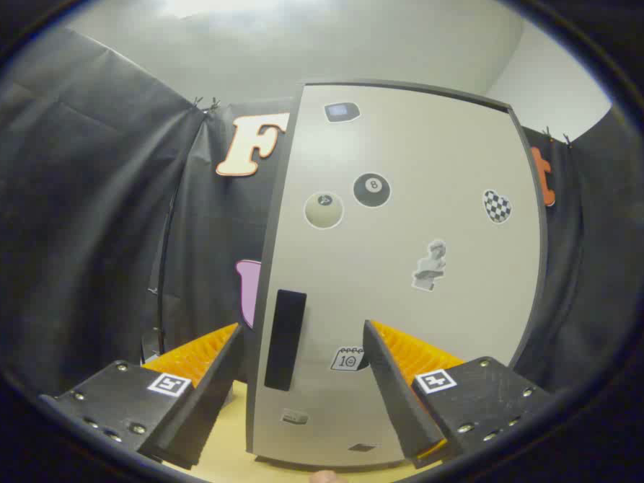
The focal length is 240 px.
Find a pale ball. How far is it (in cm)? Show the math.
Pixel: (323, 210)
Endpoints: (304, 211), (342, 211)
Apparent size = 342 − 304 = 38 px
True size ≈ 4.2 cm
Depth = focal length × true size ÷ apparent size = 240 × 4.2 ÷ 38 = 26.5 cm
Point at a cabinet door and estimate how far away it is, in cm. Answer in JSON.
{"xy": [402, 267], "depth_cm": 22.6}
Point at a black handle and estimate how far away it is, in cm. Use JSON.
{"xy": [285, 339], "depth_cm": 22.9}
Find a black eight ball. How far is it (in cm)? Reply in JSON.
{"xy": [371, 189], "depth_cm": 24.7}
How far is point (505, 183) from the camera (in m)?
0.212
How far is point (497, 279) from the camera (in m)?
0.197
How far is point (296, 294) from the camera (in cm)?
23.8
